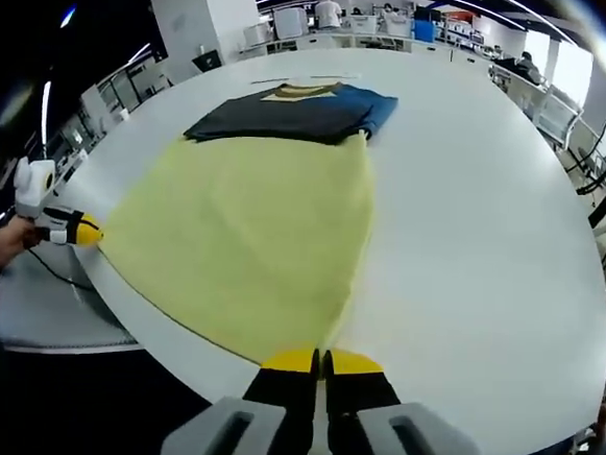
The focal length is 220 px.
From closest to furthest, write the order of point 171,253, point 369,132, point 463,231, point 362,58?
point 463,231 → point 171,253 → point 369,132 → point 362,58

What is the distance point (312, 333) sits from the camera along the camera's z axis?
0.381 ft

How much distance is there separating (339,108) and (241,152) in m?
0.15

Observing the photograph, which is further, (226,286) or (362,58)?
(362,58)

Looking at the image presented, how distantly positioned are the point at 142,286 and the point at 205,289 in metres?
0.08

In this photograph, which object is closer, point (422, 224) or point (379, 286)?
point (379, 286)

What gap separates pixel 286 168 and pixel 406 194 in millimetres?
114

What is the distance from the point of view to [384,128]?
24.0 cm

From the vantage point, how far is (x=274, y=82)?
45.0 cm

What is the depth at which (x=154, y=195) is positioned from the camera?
0.24 metres

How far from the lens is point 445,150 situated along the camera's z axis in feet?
0.66

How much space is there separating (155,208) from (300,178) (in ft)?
0.60

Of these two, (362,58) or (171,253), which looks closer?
(171,253)

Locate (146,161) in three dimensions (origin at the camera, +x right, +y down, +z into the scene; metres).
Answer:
(-0.310, -0.137, 0.340)

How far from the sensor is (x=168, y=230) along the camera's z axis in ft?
0.64

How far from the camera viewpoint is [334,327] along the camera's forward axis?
0.380ft

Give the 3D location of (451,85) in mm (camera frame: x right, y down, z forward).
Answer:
(349, -363, 362)

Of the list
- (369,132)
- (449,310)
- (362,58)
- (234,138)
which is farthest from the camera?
(362,58)

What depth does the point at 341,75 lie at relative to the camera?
1.361 feet

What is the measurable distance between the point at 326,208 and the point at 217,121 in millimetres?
294

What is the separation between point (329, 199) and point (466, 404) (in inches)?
7.09

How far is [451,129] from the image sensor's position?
23.0 cm

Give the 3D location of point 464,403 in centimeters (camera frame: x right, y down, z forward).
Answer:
(9.5, 10.3, 7.1)
